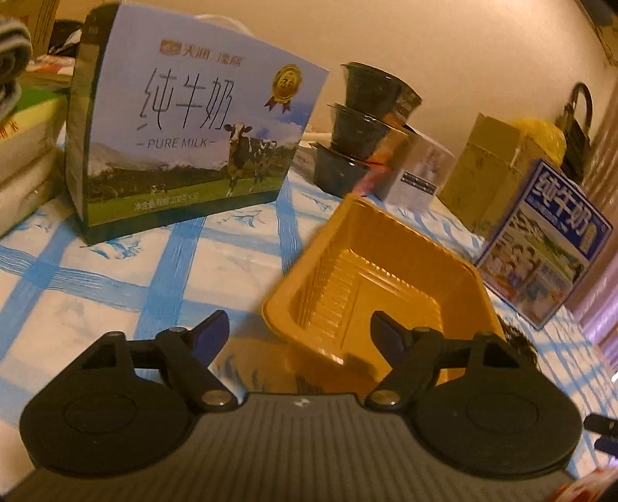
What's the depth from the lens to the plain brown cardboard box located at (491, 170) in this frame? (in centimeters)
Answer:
78.9 centimeters
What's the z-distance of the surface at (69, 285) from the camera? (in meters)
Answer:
0.165 meters
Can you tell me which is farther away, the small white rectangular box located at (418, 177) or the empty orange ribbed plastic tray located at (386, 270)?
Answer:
the small white rectangular box
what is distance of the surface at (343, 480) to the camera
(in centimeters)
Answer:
3.6 centimeters
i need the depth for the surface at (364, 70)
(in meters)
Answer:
0.429 meters
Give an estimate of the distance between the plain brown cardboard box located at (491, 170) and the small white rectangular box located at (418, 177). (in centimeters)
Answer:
41.7 centimeters
